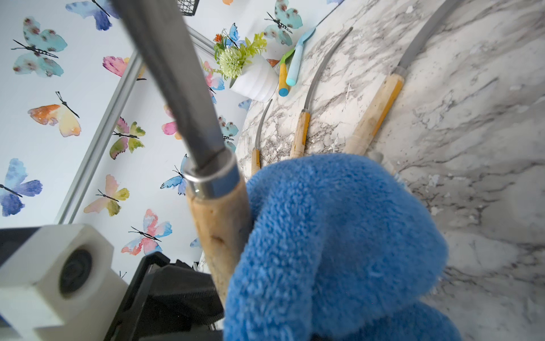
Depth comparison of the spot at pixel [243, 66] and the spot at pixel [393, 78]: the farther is the spot at pixel [243, 66].
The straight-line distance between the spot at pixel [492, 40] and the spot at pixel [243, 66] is 0.453m.
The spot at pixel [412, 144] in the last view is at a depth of 0.194m.
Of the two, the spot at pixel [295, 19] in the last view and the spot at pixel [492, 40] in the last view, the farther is the spot at pixel [295, 19] in the last view.
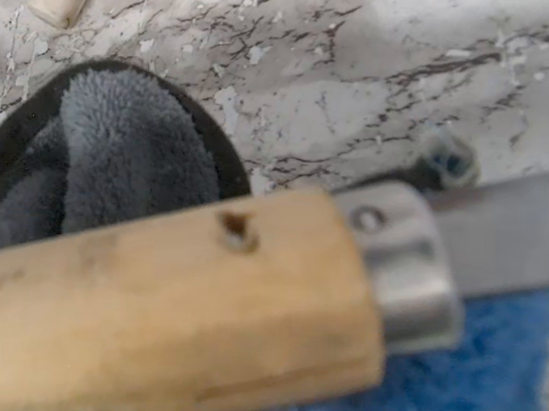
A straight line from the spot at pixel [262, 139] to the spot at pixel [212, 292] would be 0.144m long.
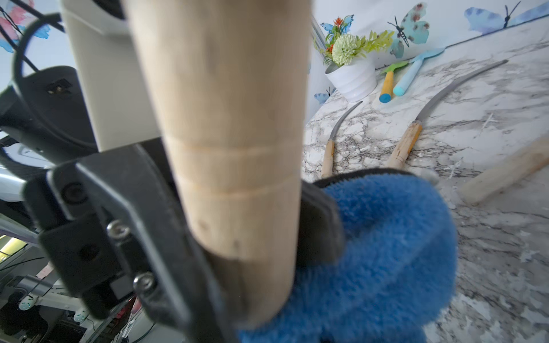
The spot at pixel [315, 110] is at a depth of 0.812m.
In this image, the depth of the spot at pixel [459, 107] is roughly 0.327m.
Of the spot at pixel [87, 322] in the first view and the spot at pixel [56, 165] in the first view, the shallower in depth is the spot at pixel [87, 322] in the first view.
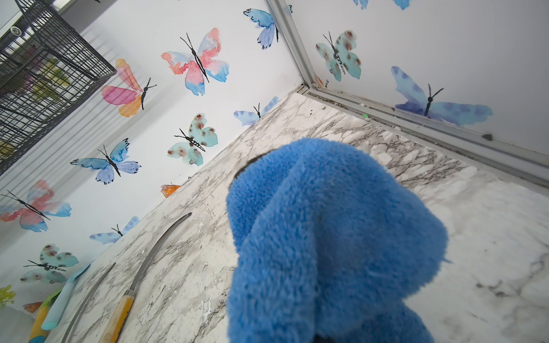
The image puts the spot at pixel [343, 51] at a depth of 0.381m.
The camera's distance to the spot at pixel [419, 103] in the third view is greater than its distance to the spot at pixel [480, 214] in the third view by 0.180m.
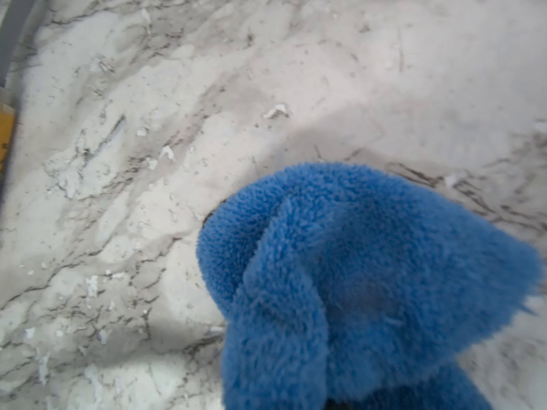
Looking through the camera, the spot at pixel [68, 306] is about 0.130m away.
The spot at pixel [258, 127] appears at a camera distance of 0.113m.
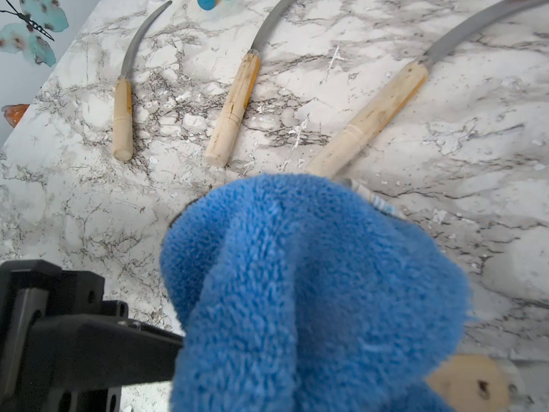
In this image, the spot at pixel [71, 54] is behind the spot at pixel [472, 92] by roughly 0.223m.
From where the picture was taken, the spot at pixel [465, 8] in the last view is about 0.282m away.
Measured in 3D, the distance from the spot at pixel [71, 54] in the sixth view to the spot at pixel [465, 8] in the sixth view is 0.600m.
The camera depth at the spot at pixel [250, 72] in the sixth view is 0.302m.
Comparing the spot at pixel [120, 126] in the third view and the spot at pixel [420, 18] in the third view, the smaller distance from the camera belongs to the spot at pixel [120, 126] in the third view.
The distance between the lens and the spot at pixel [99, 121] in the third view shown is 0.088m.
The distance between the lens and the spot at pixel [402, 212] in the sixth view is 0.226m.
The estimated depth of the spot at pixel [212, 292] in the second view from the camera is 0.066m.
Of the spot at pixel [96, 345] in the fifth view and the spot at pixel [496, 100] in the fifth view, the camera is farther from the spot at pixel [96, 345] in the fifth view.
